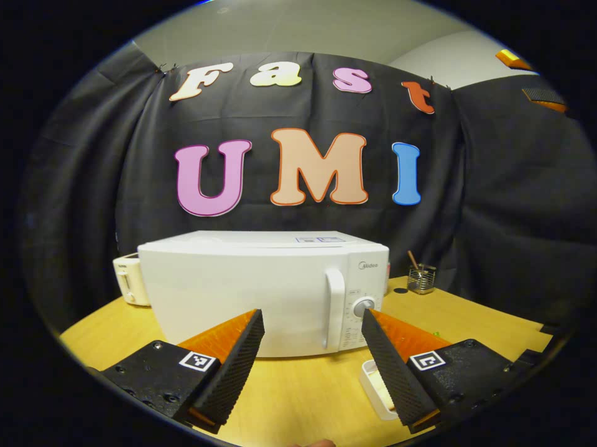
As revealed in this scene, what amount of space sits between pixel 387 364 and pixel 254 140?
0.722 meters

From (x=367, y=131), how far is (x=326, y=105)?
19.8cm

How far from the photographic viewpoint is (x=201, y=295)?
245mm

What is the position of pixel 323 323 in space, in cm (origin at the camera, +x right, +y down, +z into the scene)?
(3.7, 17.6, 27.1)

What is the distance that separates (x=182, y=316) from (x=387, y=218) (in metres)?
0.723

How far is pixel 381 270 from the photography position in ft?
0.908

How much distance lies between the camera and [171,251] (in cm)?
23.5

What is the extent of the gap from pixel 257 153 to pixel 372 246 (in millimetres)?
530

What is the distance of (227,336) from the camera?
0.316 feet

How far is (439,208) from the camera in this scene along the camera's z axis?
2.332 feet

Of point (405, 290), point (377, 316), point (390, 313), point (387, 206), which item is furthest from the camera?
point (387, 206)

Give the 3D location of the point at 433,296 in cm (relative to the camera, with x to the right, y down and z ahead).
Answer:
(46.3, 28.6, 52.6)

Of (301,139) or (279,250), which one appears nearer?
(279,250)

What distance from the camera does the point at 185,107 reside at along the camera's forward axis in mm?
618

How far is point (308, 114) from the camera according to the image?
626 millimetres

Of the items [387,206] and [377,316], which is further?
[387,206]

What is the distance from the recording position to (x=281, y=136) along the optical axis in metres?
0.619

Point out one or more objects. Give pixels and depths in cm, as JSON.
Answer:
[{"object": "handle", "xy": [334, 308], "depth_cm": 25.3}]
